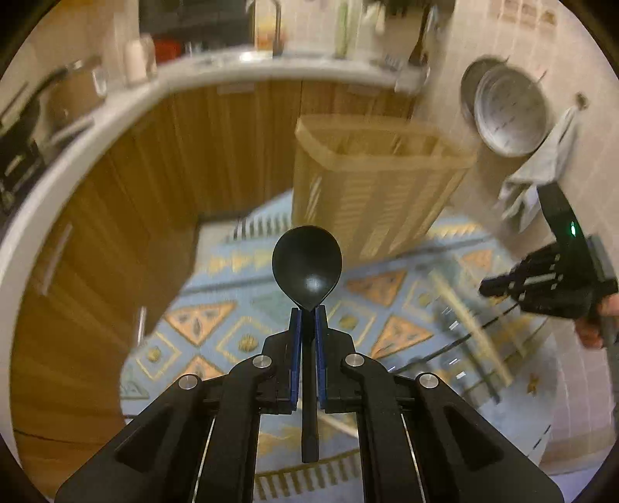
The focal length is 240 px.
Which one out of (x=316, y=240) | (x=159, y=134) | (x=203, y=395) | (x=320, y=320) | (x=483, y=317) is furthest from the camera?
(x=159, y=134)

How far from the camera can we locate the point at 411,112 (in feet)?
2.920

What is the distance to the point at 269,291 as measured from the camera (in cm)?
24.7

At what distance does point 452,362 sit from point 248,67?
0.992 m

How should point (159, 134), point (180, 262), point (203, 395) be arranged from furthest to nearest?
point (180, 262) > point (159, 134) > point (203, 395)

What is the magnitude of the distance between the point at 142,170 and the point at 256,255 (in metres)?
0.601

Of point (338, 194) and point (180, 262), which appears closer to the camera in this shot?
point (338, 194)

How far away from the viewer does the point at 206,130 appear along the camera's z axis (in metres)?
0.824

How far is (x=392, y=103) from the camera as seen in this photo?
0.845 meters

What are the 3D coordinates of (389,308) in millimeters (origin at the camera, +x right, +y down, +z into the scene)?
(89, 59, 251)

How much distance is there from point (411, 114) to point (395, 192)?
40.01 inches

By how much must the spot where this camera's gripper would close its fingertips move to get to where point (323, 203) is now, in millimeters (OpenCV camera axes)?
(11, -75, 49)

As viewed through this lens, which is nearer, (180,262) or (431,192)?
(431,192)

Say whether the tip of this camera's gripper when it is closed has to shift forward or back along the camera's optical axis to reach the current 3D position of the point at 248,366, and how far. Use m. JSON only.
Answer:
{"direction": "back", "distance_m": 0.054}

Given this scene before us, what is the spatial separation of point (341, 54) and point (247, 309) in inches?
57.74

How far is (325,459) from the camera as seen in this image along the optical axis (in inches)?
6.01

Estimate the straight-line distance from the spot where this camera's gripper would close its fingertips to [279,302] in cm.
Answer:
11.5

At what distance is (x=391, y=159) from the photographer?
0.157 m

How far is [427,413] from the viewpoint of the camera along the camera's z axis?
51 mm

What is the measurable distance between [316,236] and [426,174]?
0.126 metres

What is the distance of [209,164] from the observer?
37.99 inches

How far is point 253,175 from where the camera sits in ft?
3.504

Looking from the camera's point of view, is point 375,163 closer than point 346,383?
No

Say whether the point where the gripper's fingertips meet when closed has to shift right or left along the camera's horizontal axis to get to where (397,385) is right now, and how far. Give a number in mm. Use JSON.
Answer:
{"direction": "right", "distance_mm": 30}

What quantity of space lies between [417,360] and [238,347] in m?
0.184

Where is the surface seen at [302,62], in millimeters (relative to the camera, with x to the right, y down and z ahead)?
(-29, -773, 716)

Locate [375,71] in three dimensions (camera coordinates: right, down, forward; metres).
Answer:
(0.280, -0.791, 0.762)
